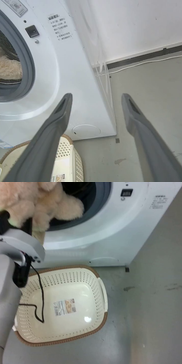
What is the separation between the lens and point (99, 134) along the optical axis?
509mm

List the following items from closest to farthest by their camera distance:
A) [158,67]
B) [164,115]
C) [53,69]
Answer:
[53,69] → [164,115] → [158,67]

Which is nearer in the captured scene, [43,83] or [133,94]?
[43,83]

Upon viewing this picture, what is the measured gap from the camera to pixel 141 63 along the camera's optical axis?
0.852 metres

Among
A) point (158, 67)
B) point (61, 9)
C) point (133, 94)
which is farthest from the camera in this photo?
point (158, 67)

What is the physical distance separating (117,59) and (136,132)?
832mm

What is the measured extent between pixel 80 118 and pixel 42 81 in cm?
18.0

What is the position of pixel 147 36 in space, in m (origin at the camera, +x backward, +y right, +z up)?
(-0.743, 0.347, 0.338)

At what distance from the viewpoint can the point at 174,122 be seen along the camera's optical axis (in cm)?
50.2

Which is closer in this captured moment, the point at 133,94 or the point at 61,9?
the point at 61,9

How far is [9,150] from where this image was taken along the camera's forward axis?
0.469m

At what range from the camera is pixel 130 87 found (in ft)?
2.364

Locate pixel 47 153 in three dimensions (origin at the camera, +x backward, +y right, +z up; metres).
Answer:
(-0.062, -0.022, -0.031)

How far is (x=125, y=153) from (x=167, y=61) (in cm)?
62.5

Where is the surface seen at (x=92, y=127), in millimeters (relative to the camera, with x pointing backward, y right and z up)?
(-475, 6, -142)

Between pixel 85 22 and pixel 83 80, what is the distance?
0.571 feet

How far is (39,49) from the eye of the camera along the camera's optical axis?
0.291 meters

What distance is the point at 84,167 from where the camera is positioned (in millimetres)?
489

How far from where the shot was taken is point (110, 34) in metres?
0.749

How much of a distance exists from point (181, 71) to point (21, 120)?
825mm

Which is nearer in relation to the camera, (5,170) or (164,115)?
(5,170)

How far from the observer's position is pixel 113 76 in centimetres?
85.6

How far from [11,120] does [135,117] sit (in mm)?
511
